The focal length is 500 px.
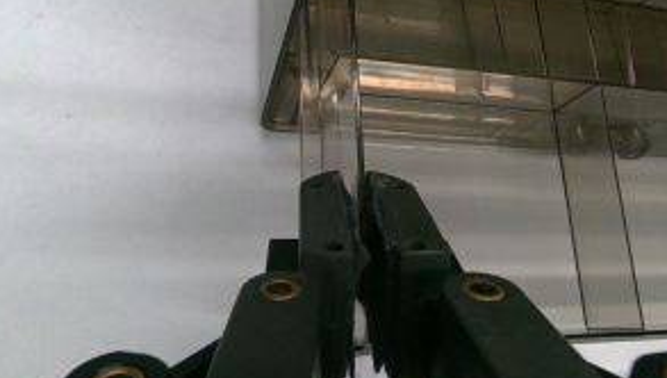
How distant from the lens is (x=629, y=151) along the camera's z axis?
0.198 m

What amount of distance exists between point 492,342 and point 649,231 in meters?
0.163

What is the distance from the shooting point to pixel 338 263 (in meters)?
0.079

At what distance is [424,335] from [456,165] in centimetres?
10.3

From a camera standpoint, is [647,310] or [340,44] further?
[647,310]

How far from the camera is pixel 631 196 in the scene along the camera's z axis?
193 mm

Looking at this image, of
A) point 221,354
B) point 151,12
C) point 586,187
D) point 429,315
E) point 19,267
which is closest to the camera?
point 221,354

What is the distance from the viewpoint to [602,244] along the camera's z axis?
182mm

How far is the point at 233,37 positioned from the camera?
171 millimetres

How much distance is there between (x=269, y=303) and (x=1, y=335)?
0.303 ft

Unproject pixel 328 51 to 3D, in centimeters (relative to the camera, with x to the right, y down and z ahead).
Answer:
(-0.1, -2.7, 10.0)

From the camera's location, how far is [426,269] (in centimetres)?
8.0

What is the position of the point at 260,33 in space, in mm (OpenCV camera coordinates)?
(-25, -54, 173)

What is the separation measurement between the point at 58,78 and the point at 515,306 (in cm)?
14.5

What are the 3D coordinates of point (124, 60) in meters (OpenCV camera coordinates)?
(-0.067, -0.041, 0.157)

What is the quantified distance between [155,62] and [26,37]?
39 millimetres

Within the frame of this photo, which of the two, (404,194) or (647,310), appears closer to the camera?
(404,194)

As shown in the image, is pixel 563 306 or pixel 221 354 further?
pixel 563 306

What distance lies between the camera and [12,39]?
150mm

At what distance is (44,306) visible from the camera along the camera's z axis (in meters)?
0.125

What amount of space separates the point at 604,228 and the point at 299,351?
16.2cm

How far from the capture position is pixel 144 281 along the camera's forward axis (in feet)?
0.440

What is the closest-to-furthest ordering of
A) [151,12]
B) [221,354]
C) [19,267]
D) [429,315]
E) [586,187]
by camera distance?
[221,354] < [429,315] < [19,267] < [151,12] < [586,187]
